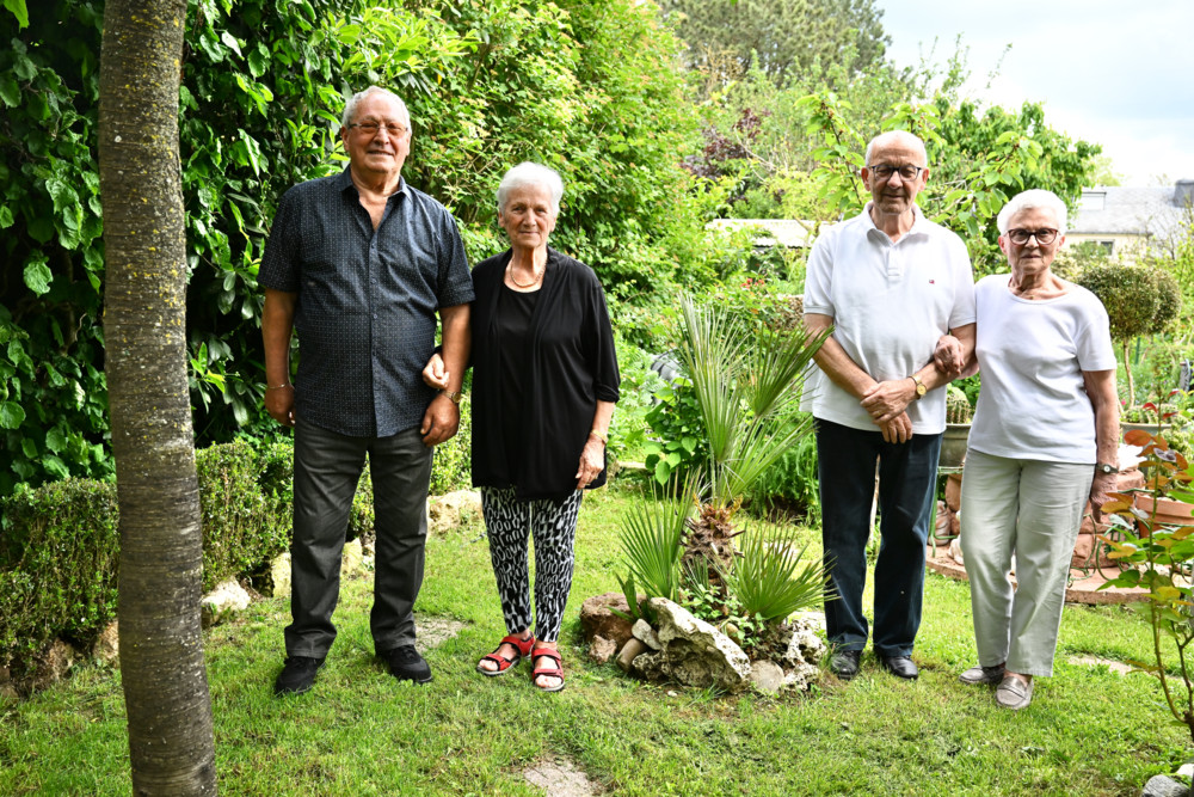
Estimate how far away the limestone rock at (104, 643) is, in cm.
333.6
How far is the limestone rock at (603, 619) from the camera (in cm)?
372.9
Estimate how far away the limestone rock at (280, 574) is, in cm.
427.1
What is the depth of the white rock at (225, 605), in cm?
380.9
